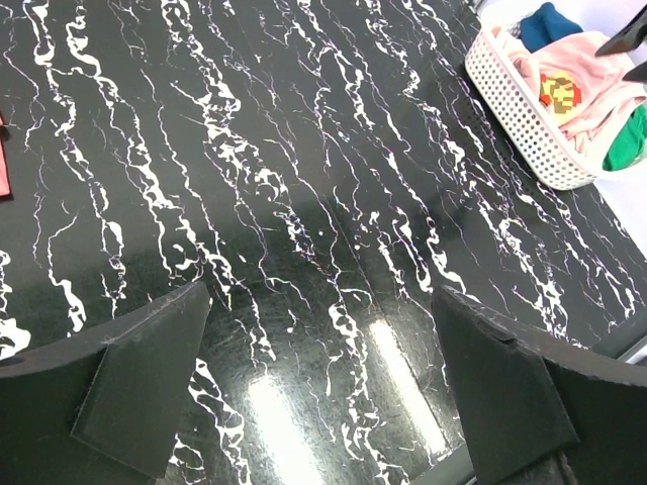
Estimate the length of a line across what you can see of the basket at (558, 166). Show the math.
True size: about 29.9 cm
Edges: (466, 64), (605, 178)
Size in the image = sqrt((605 - 466)^2 + (178 - 64)^2) = 180 px
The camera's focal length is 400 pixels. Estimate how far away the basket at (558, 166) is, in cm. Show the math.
Depth = focal length * true size / size in the image = 400 * 29.9 / 180 = 66.4 cm
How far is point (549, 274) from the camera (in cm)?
58.3
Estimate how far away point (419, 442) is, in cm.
42.5
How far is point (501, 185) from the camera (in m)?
0.62
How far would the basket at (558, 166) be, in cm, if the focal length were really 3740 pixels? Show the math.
Depth = focal length * true size / size in the image = 3740 * 29.9 / 180 = 621.3 cm
